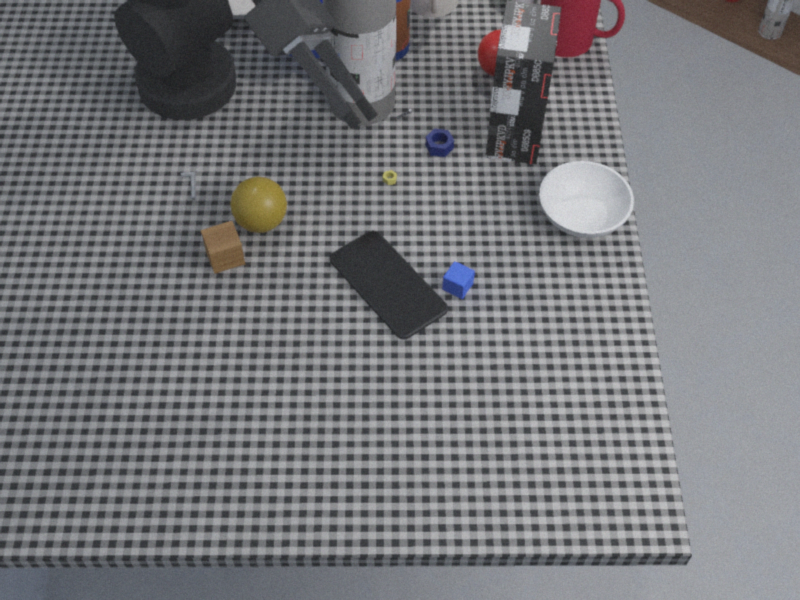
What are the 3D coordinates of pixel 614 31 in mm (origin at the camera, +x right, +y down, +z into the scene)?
(288, -361, 1456)

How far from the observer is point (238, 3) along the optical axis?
5.036ft

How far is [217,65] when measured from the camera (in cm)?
142.0

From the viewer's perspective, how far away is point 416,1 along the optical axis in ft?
4.971

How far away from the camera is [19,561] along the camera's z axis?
42.63 inches

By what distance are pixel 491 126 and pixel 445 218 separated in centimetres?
12.7

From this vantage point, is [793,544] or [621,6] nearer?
[621,6]

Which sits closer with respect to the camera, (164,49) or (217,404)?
(217,404)

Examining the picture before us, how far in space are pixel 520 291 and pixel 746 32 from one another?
153.0 centimetres

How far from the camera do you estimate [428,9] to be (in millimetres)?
1517

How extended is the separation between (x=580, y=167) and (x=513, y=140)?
89 mm

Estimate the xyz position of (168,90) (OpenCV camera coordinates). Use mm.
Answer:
(-298, -269, 1393)

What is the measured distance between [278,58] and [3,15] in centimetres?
40.0

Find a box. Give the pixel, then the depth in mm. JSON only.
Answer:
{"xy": [522, 81], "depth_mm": 1262}

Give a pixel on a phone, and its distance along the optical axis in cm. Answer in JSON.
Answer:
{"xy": [388, 284], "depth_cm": 125.7}

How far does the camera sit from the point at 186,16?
4.297ft

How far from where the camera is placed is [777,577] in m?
1.773

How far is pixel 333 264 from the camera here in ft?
4.185

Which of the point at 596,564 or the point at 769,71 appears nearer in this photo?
the point at 596,564
